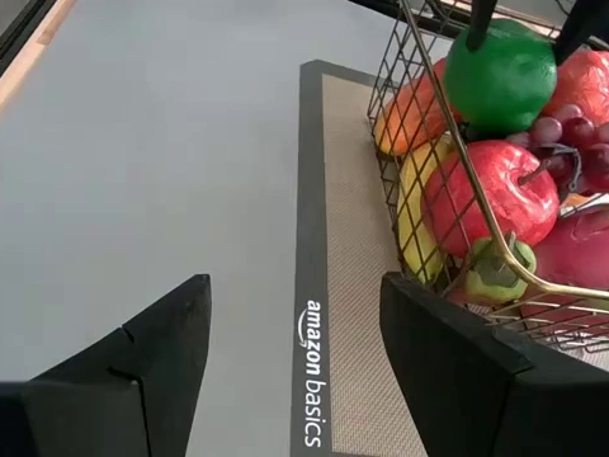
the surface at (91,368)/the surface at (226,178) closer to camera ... the surface at (91,368)
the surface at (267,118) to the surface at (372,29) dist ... 0.262m
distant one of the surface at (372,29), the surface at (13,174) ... the surface at (372,29)
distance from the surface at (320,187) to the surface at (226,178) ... 0.081m
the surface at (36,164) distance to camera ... 0.277m
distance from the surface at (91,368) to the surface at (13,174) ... 0.276m
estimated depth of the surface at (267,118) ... 0.386m
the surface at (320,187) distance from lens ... 0.356m
